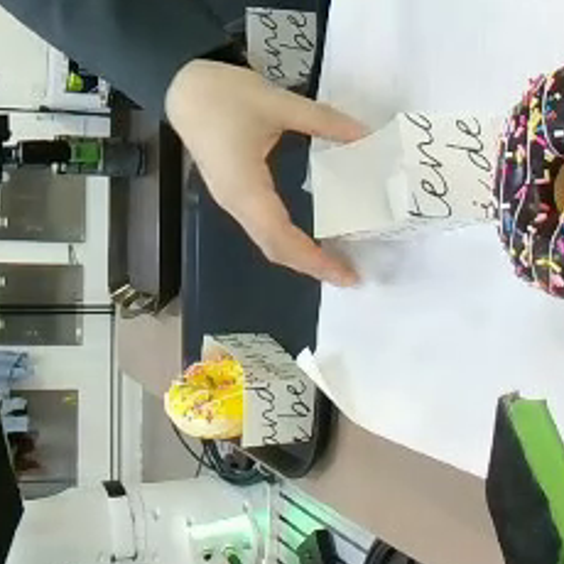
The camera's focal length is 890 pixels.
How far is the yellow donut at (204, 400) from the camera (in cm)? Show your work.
Physical size ≈ 5.6 cm
Opposite edges: (204, 361), (204, 437)
Size in pixels = 437 − 361 = 76 px
Depth = focal length × physical size ÷ size in pixels = 890 × 5.6 ÷ 76 = 65.6 cm
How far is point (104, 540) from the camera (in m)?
0.998
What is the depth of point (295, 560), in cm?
95.5
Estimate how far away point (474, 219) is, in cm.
39.2
